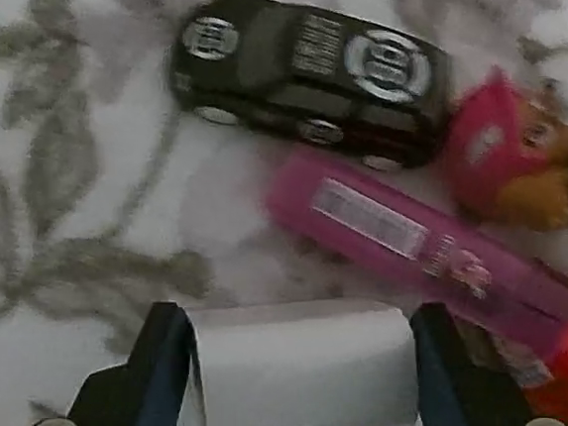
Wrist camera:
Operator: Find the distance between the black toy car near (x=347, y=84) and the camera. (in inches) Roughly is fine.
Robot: 5in.
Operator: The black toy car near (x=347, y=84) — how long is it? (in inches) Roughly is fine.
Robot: 3in.
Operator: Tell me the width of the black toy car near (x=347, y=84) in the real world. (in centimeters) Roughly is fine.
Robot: 3cm.
